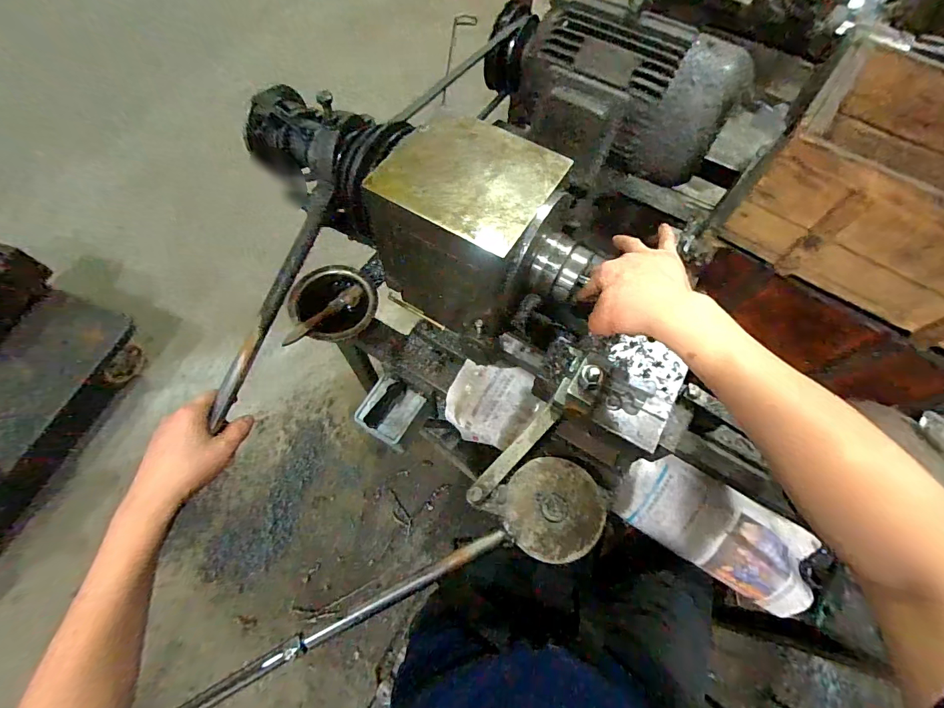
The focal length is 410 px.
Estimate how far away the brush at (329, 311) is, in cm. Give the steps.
Edge pixels: (281, 345), (362, 289)
Physical size across the line of sight ~ 15.4 cm
Size in the image = sqrt((362 - 281)**2 + (345 - 289)**2) = 98 px
Depth = focal length * physical size / size in the image = 410 * 15.4 / 98 = 64.4 cm
